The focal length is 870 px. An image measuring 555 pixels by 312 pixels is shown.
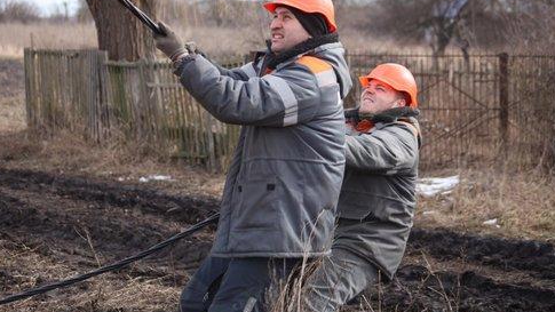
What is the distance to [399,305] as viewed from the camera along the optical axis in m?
6.15

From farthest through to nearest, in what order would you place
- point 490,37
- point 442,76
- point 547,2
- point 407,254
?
point 490,37 > point 547,2 > point 442,76 > point 407,254

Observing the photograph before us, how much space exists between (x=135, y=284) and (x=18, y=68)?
24040 mm

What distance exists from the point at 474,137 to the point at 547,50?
164cm

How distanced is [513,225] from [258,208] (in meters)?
5.75

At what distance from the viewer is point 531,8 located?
89.4ft

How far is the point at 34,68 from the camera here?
1533 cm

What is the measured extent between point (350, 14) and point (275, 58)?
144 ft

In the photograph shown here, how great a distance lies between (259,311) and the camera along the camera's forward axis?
147 inches

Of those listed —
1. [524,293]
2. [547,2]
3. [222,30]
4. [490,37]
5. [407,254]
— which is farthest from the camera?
[490,37]

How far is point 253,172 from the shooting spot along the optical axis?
3.68m

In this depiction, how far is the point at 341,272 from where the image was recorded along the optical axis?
4156 mm

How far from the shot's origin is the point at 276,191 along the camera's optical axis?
362 centimetres

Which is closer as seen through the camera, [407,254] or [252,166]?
[252,166]

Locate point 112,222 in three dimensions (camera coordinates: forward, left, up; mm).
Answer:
(8836, 1677, -676)

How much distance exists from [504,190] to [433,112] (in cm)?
335

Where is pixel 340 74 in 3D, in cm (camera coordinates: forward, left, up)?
(386, -28, 36)

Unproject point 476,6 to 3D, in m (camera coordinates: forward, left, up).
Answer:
(39.22, -8.88, 6.69)

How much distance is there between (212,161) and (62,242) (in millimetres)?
4534

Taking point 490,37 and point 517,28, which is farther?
point 490,37

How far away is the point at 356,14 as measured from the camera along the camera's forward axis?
47218 millimetres

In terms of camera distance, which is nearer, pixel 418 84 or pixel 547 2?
pixel 418 84

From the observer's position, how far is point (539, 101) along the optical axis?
1191 centimetres
